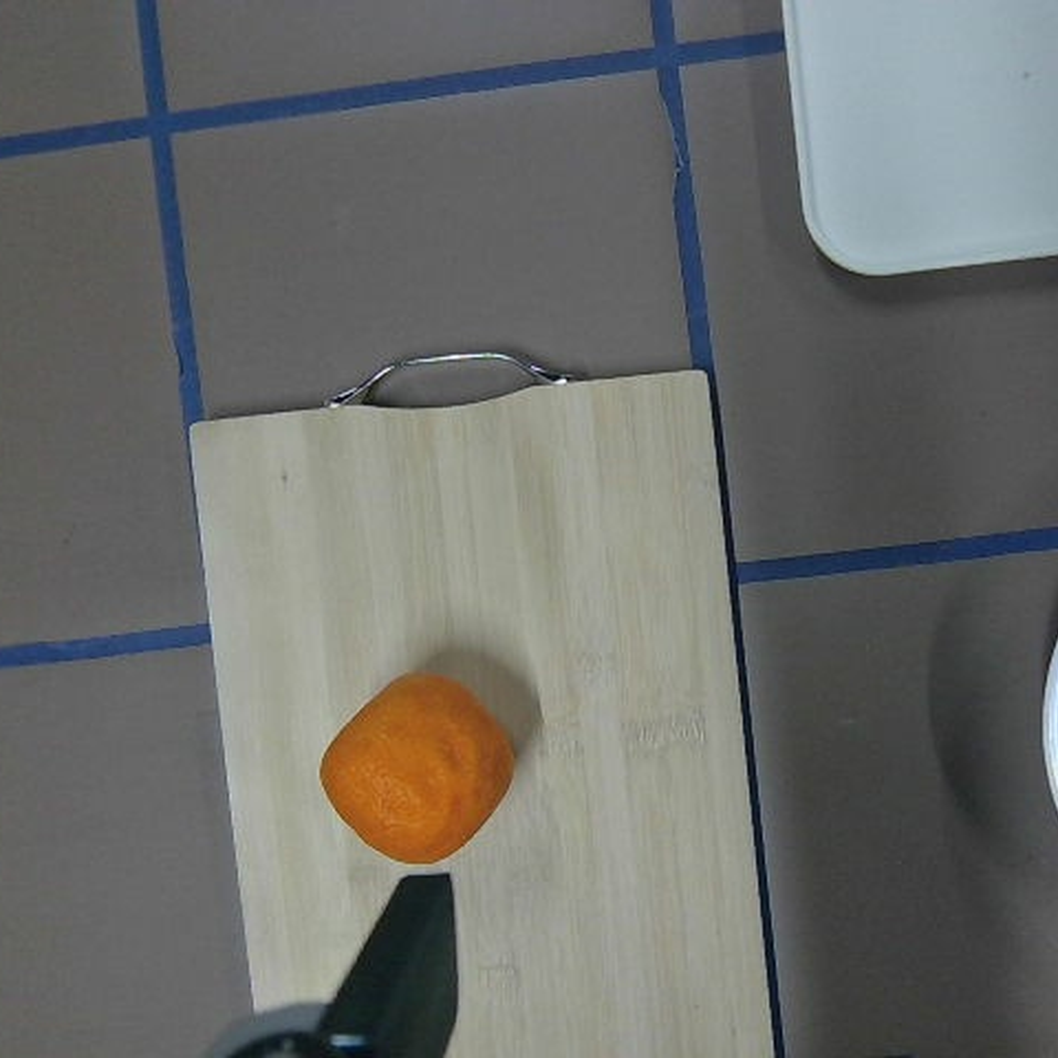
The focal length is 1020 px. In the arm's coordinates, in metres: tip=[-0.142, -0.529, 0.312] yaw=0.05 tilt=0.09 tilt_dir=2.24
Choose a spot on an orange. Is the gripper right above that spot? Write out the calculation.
Orange: at (417, 763)
Where the gripper would land: (740, 633)
Offset right in the picture: about -0.131 m
Offset up in the picture: about -0.042 m
Picture right, in the arm's axes = (cos(yaw), sin(yaw)) = (cos(0.05), sin(0.05)) = (0.999, 0.050)
Picture up, in the arm's axes = (-sin(yaw), cos(yaw)) = (-0.050, 0.999)
Move = offset right * picture right + offset up * picture up = -0.131 * (0.999, 0.050) + (-0.042) * (-0.050, 0.999) = (-0.129, -0.049) m
Target = tip + move = (-0.142, -0.529) + (-0.129, -0.049) = (-0.271, -0.578) m
Length of the move = sqrt((-0.129)^2 + (-0.049)^2) = 0.138 m
Lined up (within 0.02 m)? 0.138 >= 0.02, so no
